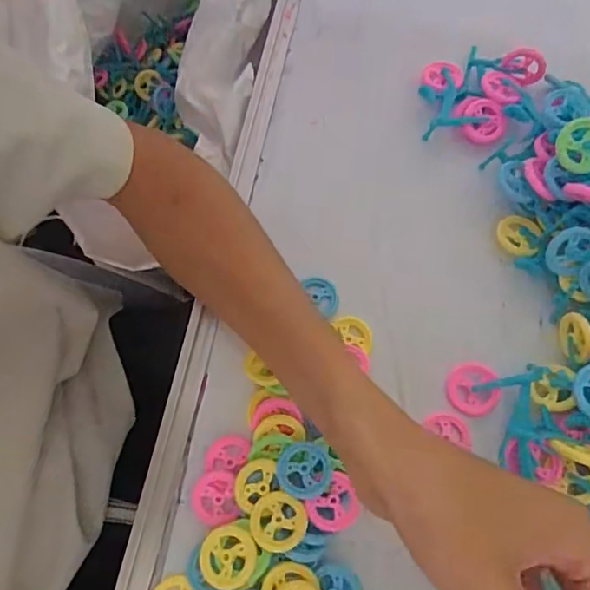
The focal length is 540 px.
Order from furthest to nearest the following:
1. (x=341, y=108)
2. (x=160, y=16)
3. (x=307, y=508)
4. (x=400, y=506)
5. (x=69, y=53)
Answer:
(x=160, y=16) → (x=341, y=108) → (x=69, y=53) → (x=307, y=508) → (x=400, y=506)

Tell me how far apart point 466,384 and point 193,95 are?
28.3cm

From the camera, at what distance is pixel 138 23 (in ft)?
1.929

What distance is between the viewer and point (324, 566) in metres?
0.281

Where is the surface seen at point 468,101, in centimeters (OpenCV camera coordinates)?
(12.1, -13.6, 37.7)

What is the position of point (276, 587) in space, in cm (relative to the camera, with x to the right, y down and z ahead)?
(-1.0, 15.0, 27.5)

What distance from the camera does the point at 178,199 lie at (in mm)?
298

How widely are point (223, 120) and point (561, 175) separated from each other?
23.0 cm

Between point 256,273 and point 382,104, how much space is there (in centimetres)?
19.6

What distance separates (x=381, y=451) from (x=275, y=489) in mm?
99

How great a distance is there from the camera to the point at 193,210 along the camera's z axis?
0.966ft

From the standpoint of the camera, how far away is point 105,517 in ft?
1.348

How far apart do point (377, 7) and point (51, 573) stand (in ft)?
1.576

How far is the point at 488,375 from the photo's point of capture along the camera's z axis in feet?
1.025

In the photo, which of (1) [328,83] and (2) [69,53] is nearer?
(2) [69,53]

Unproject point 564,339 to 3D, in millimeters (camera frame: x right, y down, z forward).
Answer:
(161, 27, 322)

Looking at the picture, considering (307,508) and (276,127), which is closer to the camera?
(307,508)

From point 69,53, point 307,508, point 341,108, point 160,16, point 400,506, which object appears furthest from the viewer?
point 160,16

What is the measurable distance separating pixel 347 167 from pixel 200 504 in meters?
0.242

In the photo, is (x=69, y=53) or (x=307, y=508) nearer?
(x=307, y=508)

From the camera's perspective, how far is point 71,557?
14.59 inches

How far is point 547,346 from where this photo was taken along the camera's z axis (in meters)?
0.329

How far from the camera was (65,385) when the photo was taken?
1.414 ft
